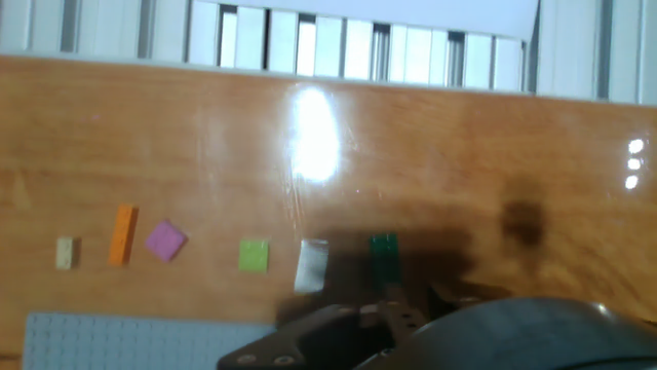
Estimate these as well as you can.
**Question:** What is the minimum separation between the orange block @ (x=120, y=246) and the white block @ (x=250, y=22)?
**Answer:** 9.9 centimetres.

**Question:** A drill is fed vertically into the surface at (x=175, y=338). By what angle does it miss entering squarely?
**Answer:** 0°.

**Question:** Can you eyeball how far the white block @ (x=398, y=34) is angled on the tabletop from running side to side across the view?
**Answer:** 87°.

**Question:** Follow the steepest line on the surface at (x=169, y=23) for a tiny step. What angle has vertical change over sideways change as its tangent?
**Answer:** 2°.

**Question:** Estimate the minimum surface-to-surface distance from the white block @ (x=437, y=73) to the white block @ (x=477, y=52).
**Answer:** 1.0 centimetres.

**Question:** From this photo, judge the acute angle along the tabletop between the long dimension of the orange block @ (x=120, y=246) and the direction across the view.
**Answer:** 80°.

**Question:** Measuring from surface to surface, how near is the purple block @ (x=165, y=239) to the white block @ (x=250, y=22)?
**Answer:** 9.8 centimetres.

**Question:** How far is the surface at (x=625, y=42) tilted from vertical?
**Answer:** 88°.

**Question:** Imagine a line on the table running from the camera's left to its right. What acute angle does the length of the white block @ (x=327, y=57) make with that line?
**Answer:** 87°.

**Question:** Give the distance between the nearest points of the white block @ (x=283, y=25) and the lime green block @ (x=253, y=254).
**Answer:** 10.0 centimetres.

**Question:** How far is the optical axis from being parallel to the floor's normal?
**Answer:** 3°.

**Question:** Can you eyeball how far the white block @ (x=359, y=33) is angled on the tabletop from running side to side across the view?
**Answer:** 85°.

